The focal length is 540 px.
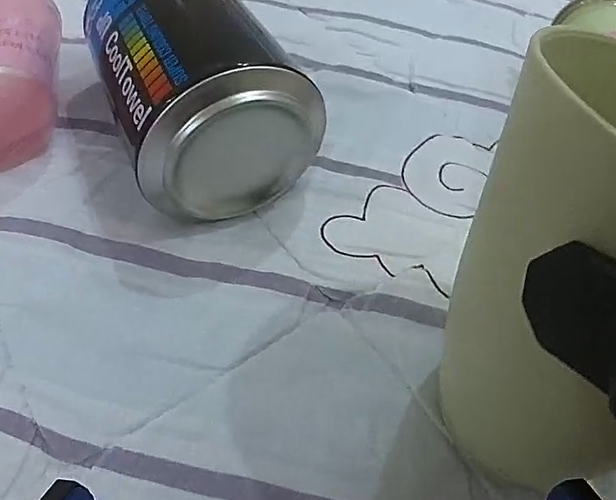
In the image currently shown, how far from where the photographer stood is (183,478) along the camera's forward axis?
0.423ft

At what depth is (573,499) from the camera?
8.7cm

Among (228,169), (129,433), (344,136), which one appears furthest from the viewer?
(344,136)

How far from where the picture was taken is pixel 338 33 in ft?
0.891

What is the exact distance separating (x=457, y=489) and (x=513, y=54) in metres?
0.241

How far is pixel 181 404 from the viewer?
14.3cm

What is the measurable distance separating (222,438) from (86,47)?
21.9 centimetres

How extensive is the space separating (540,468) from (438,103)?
0.572ft

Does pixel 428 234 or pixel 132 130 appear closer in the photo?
pixel 132 130

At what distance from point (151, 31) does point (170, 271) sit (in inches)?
3.13

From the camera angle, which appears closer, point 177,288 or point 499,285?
point 499,285

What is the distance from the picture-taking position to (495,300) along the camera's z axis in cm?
10.0

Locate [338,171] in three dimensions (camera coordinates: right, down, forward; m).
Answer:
(0.012, -0.030, 0.206)

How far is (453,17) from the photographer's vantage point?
11.80 inches

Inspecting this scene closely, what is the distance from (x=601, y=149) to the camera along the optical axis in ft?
0.221

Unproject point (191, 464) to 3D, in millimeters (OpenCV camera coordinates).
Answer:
(-31, 56, 132)

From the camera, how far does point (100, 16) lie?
188mm

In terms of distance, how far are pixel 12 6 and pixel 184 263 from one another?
13.7 cm

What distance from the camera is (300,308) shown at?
165 millimetres

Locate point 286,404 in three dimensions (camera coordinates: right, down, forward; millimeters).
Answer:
(-6, 42, 145)

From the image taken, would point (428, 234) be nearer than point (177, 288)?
No

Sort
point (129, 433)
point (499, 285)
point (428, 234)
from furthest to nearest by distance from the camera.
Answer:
point (428, 234), point (129, 433), point (499, 285)

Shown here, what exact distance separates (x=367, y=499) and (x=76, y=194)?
14.8cm
